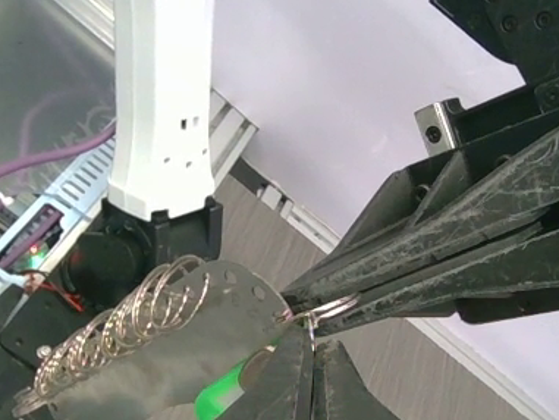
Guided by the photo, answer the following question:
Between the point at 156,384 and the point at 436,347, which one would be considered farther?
the point at 436,347

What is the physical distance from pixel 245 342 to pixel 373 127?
0.600 metres

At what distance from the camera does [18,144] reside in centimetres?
60.0

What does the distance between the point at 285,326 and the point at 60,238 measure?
1.491 ft

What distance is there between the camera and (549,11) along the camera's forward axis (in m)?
0.237

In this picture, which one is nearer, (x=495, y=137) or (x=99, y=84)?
(x=495, y=137)

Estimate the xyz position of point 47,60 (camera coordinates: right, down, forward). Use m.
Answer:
(-0.230, -0.147, 0.670)

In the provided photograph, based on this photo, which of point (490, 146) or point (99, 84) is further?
point (99, 84)

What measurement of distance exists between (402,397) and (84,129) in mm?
452

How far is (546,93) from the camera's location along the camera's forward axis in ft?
0.598

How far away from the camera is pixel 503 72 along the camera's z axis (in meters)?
0.648

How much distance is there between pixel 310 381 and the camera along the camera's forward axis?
111mm

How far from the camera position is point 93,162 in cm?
63.6

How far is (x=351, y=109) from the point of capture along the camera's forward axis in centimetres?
74.2

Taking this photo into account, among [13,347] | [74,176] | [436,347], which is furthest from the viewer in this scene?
[436,347]

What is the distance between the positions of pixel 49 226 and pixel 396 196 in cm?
43.9

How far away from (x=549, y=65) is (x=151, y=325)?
174mm

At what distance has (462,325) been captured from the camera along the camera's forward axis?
869mm

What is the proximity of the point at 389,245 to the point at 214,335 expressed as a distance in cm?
5.5

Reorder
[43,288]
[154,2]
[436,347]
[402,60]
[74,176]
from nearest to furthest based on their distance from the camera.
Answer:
[154,2], [43,288], [74,176], [402,60], [436,347]

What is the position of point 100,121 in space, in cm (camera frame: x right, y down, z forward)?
(-17.9, -8.8, 66.9)

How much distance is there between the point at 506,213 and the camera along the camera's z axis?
6.33 inches

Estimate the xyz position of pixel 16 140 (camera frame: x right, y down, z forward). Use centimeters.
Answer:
(-23.6, -6.1, 60.1)
